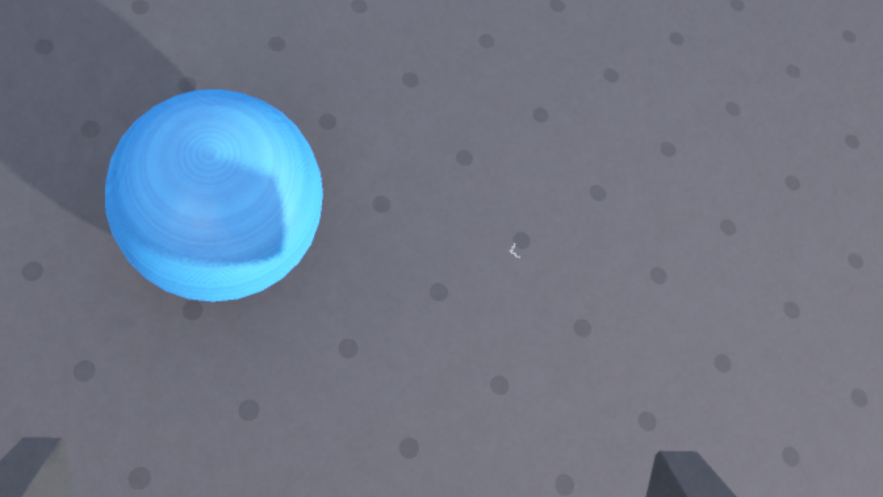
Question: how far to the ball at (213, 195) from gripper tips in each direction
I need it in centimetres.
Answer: 3.4 centimeters left; 2.9 centimeters up; 5.5 centimeters forward

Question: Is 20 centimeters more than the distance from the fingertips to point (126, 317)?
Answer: Yep

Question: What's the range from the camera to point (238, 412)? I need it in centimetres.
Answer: 19.7 centimeters

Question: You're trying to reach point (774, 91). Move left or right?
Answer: Right

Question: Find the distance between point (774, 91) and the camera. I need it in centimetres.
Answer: 26.1 centimeters

